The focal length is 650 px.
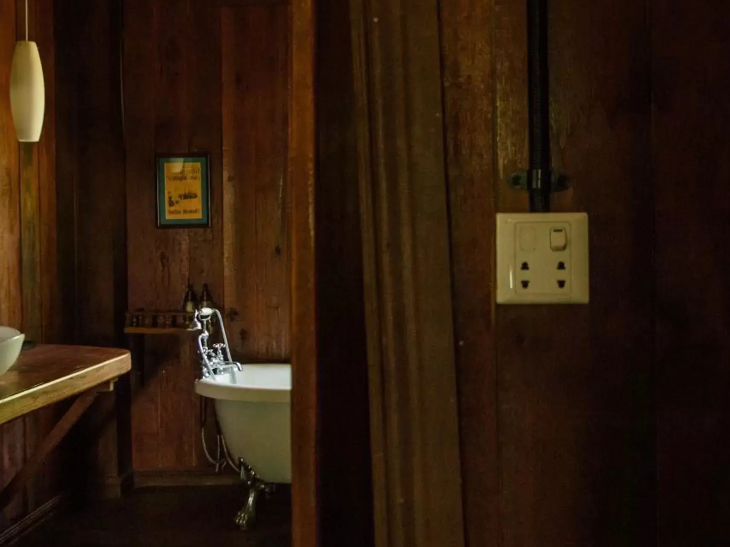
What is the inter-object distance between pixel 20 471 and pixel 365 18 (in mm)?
2044

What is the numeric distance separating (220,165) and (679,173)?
2678 millimetres

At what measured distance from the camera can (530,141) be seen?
0.73 metres

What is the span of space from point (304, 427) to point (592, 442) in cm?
34

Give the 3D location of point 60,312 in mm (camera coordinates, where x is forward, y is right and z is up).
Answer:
(2939, -1318, -167)

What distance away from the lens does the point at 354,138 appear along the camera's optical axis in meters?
0.79

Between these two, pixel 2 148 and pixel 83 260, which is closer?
pixel 2 148

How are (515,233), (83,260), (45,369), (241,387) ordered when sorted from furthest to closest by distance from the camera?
(83,260), (241,387), (45,369), (515,233)

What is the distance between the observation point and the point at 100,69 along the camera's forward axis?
3.06 m

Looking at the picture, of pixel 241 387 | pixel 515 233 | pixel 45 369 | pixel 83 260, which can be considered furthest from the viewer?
pixel 83 260

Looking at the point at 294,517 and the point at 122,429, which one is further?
the point at 122,429

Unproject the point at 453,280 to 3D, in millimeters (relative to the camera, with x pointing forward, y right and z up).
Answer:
(755, 105, -8)

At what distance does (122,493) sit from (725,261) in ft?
9.67

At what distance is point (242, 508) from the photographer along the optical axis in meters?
2.74

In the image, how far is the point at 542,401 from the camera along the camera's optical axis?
740mm

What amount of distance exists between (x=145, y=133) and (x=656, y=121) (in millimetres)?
2836

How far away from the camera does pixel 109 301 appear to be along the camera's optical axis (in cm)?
307

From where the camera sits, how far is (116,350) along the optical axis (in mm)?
2338

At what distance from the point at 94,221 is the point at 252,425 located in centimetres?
129

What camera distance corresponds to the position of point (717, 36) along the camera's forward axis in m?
0.71

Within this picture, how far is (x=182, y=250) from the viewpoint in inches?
125

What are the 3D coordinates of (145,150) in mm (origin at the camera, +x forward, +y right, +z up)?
(3157, -1034, 586)

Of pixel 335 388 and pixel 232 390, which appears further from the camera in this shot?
pixel 232 390
